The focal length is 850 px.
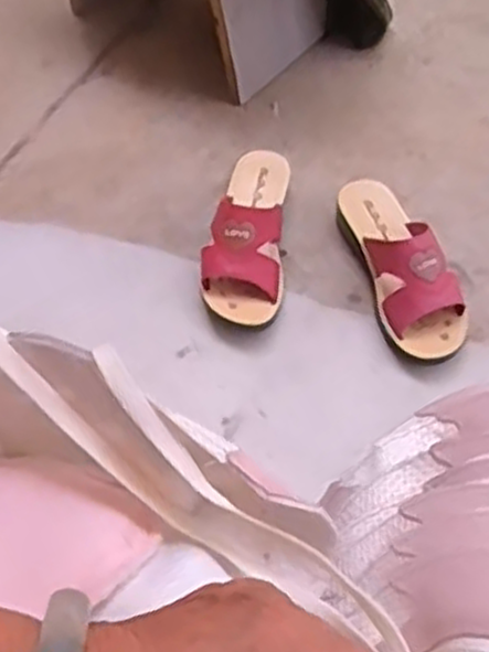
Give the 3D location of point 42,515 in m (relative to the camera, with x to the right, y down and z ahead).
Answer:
(-0.083, 0.078, 0.337)

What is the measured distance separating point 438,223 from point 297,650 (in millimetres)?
776

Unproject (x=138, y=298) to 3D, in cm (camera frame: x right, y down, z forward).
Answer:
(-11.5, -3.0, 91.3)

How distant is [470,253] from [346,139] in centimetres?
20.1

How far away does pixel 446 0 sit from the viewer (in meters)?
1.152

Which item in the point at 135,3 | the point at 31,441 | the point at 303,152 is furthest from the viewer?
the point at 135,3

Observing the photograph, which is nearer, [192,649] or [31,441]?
[192,649]

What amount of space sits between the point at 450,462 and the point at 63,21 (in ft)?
3.138

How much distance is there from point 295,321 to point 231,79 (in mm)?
331

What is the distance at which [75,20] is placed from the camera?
1.154 m

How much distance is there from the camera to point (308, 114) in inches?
40.87

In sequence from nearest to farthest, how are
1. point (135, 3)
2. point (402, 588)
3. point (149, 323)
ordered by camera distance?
point (402, 588) → point (149, 323) → point (135, 3)

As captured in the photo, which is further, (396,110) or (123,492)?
(396,110)

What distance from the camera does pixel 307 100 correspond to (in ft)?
3.448

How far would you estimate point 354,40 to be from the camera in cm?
110.7

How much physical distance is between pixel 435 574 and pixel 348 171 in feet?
2.406

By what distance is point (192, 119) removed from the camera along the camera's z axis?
1045mm

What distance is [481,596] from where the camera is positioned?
0.306 m

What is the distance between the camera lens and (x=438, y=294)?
84.9cm

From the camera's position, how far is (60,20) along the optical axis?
1.149 m

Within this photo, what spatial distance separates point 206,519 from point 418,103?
2.661 feet

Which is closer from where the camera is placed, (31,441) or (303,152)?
(31,441)

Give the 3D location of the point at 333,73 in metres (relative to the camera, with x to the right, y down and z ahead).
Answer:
(0.109, -0.311, 1.079)
